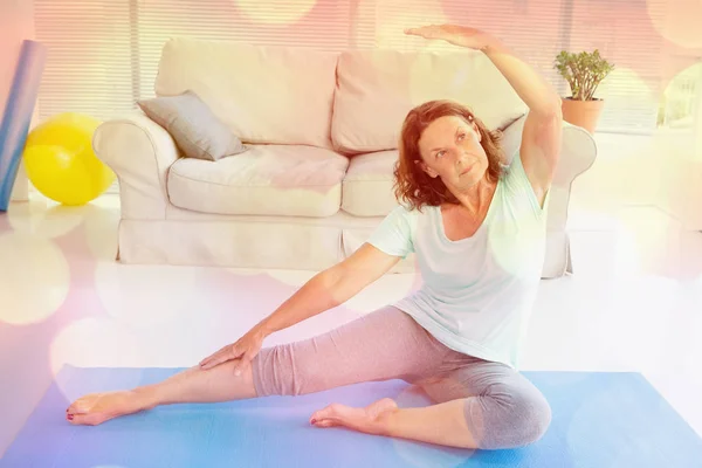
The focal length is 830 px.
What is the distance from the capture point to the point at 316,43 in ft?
16.7

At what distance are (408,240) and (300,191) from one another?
136cm

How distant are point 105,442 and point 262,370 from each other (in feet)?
1.28

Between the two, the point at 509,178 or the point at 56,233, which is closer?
the point at 509,178

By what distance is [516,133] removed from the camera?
3518mm

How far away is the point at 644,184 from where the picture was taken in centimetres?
488

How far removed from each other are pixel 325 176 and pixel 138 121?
0.80 metres

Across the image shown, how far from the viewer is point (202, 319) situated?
111 inches

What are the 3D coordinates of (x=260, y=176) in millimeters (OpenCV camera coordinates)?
(-365, -233, 3346)

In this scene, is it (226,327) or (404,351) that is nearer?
(404,351)

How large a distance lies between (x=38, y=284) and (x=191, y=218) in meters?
0.64

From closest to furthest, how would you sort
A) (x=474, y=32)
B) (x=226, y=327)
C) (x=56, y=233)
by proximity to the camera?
(x=474, y=32) → (x=226, y=327) → (x=56, y=233)

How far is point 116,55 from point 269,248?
2.21 metres

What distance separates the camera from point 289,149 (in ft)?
12.6

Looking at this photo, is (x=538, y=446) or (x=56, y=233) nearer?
(x=538, y=446)

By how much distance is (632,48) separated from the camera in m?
5.23

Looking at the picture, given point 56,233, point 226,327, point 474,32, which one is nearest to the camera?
point 474,32

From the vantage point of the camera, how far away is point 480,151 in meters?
1.88

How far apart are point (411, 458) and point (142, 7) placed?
3.83 metres

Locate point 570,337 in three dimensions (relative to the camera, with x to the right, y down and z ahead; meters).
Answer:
(0.73, 0.34, 2.76)

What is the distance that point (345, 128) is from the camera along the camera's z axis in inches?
151

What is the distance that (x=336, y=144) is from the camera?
3.88 meters

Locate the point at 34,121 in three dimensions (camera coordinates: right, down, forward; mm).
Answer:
(-1845, -658, 4852)
